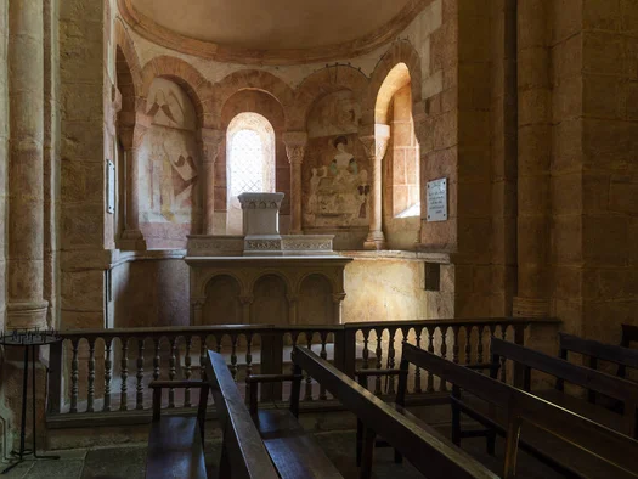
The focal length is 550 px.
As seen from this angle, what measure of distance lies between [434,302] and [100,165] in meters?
4.31

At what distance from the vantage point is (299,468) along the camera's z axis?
277 centimetres

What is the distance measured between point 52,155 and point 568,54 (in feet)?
16.3

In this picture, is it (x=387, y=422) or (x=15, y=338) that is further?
(x=15, y=338)

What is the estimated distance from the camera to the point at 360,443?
3.97 metres

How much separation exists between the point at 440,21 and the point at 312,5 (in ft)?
10.3

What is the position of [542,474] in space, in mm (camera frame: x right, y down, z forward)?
(1536, 1617, 3802)

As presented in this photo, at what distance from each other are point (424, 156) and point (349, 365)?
3724 mm

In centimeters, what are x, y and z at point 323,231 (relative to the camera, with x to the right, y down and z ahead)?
(9, -15, 1048)

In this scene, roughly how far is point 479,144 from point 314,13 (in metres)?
4.83

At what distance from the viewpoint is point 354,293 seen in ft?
31.0

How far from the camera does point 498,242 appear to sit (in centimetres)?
614

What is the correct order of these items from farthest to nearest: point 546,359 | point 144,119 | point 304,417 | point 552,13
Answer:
1. point 144,119
2. point 552,13
3. point 304,417
4. point 546,359

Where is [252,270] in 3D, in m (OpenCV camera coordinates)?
(-0.89, 0.41, 7.22)

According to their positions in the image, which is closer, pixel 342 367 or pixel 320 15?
pixel 342 367

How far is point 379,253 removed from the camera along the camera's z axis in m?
8.96

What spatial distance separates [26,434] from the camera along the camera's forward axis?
4.23 m

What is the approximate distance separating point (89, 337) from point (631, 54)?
18.2 feet

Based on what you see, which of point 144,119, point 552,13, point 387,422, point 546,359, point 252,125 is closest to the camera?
point 387,422

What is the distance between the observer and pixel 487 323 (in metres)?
5.20

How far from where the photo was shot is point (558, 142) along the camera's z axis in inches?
216

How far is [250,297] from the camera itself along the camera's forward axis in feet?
23.6

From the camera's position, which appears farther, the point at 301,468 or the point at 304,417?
the point at 304,417
